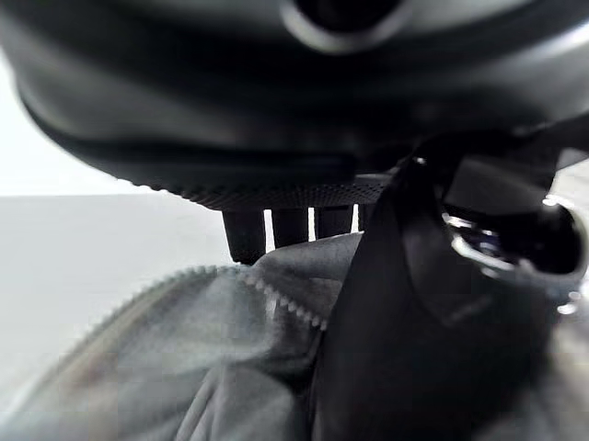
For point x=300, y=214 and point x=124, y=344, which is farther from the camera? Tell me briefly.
Point x=124, y=344 is further.
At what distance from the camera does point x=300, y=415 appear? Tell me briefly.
The depth is 9.3cm.
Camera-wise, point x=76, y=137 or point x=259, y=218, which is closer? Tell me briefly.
It's point x=76, y=137.
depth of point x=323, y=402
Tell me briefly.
Close to 8.5cm.
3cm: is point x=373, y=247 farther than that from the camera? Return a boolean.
true
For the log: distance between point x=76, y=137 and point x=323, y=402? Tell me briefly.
Looks like 9.5cm.
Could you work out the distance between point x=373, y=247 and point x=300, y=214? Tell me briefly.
It's about 5.4cm.
